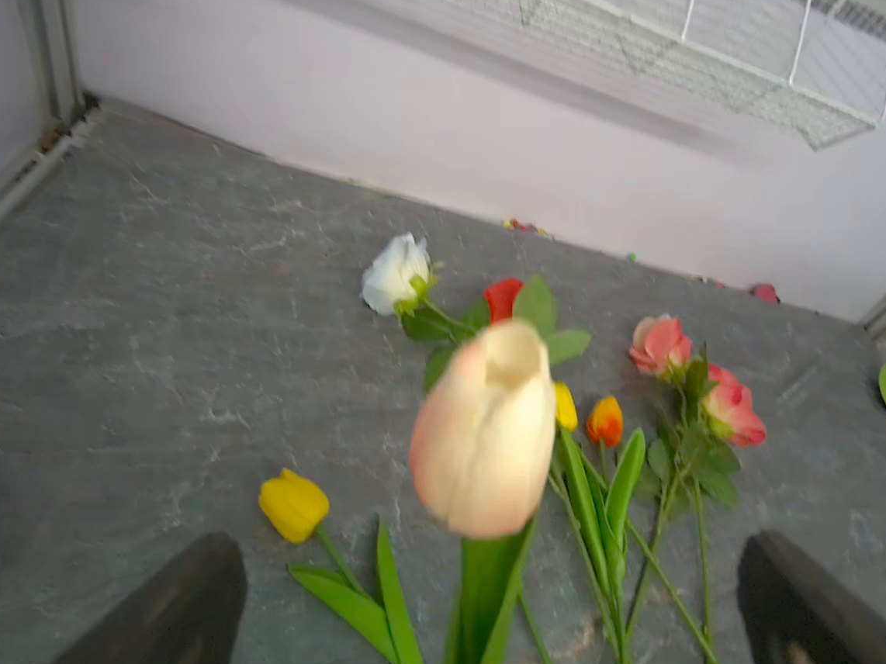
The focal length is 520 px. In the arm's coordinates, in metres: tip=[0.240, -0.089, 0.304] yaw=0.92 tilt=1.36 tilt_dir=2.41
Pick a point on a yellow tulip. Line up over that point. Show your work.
Yellow tulip: pixel (292, 500)
Where the gripper would land: below the picture
Gap right in the picture ≈ -0.036 m
Gap up in the picture ≈ 0.130 m
Picture right, in the arm's axes = (cos(yaw), sin(yaw)) = (cos(0.92), sin(0.92)) = (0.606, 0.796)
Picture up, in the arm's axes = (-sin(yaw), cos(yaw)) = (-0.796, 0.606)
Move = gap right * picture right + gap up * picture up = -0.036 * (0.606, 0.796) + 0.130 * (-0.796, 0.606) = (-0.125, 0.050) m
New position = tip + move = (0.240, -0.089) + (-0.125, 0.050) = (0.115, -0.039) m
Length of the move = sqrt((-0.125)^2 + 0.050^2) = 0.135 m
Lined up to begin with (within 0.02 m)? 0.135 >= 0.02, so no
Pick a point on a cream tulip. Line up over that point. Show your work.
Cream tulip: pixel (483, 430)
Where the gripper would land: below the picture
Gap right in the picture ≈ -0.002 m
Gap up in the picture ≈ 0.020 m
Picture right, in the arm's axes = (cos(yaw), sin(yaw)) = (cos(0.92), sin(0.92)) = (0.606, 0.796)
Picture up, in the arm's axes = (-sin(yaw), cos(yaw)) = (-0.796, 0.606)
Move = gap right * picture right + gap up * picture up = -0.002 * (0.606, 0.796) + 0.020 * (-0.796, 0.606) = (-0.017, 0.011) m
New position = tip + move = (0.240, -0.089) + (-0.017, 0.011) = (0.223, -0.078) m
Length of the move = sqrt((-0.017)^2 + 0.011^2) = 0.02025 m
Lined up to begin with (within 0.02 m)? 0.02025 >= 0.02, so no
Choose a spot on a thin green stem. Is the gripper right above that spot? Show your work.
Thin green stem: pixel (323, 536)
Where the gripper would land: below the picture
Gap right in the picture ≈ -0.010 m
Gap up in the picture ≈ 0.119 m
Picture right, in the arm's axes = (cos(yaw), sin(yaw)) = (cos(0.92), sin(0.92)) = (0.606, 0.796)
Picture up, in the arm's axes = (-sin(yaw), cos(yaw)) = (-0.796, 0.606)
Move = gap right * picture right + gap up * picture up = -0.010 * (0.606, 0.796) + 0.119 * (-0.796, 0.606) = (-0.101, 0.064) m
New position = tip + move = (0.240, -0.089) + (-0.101, 0.064) = (0.139, -0.025) m
Length of the move = sqrt((-0.101)^2 + 0.064^2) = 0.120 m
Lined up (within 0.02 m)? 0.120 >= 0.02, so no
